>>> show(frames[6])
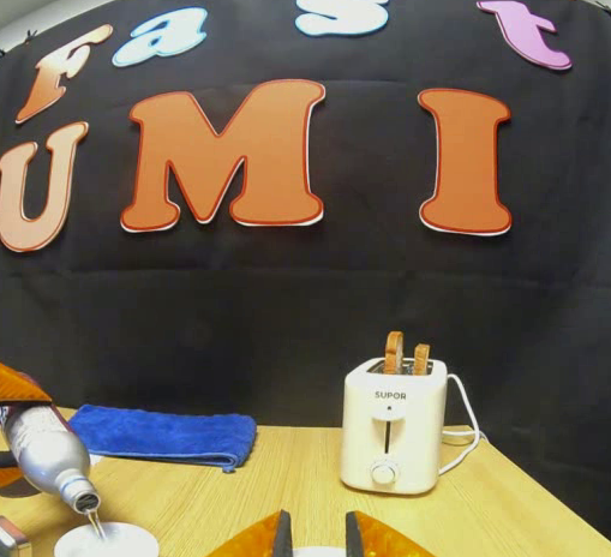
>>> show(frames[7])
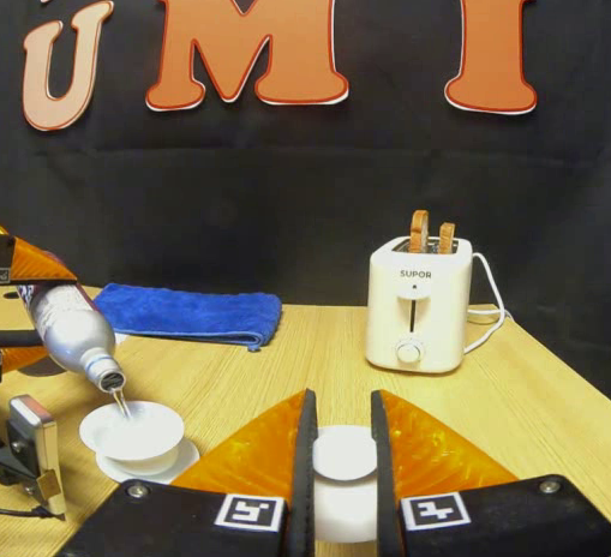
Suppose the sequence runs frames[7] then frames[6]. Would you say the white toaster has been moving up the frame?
No
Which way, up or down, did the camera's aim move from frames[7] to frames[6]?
Up
